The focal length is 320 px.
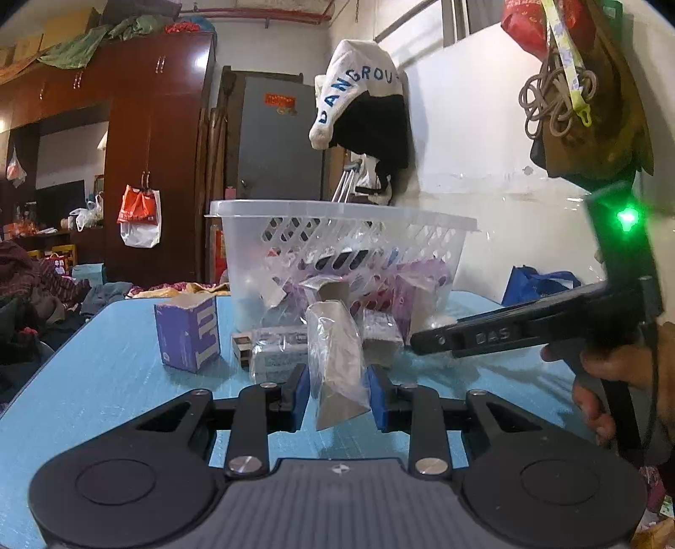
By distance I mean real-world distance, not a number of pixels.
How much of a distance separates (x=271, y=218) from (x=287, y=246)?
0.03 meters

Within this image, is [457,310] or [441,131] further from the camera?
[441,131]

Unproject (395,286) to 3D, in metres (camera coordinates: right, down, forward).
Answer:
(0.058, -0.015, 0.313)

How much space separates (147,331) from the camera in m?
0.29

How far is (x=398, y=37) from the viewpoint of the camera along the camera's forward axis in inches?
50.38

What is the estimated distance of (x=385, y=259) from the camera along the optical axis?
305mm

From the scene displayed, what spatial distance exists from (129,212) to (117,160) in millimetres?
449

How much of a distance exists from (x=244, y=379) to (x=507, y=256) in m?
0.92

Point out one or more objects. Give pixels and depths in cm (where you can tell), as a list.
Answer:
- plastic-wrapped box (336, 359)
- purple carton (186, 332): 21.8 cm
- blue table (106, 380): 19.6 cm

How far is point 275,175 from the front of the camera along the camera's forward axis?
2.58 m

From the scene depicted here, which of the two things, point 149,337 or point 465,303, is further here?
point 465,303

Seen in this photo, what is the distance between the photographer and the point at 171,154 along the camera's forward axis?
1.95 meters

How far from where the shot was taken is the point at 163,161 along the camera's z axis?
1.95 m

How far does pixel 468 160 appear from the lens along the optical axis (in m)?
1.01

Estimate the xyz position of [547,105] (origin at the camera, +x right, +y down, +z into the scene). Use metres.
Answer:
(0.432, -0.401, 0.448)

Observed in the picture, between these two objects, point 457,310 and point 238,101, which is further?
point 238,101

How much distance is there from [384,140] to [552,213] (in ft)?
2.83

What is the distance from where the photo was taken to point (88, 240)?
188.7cm
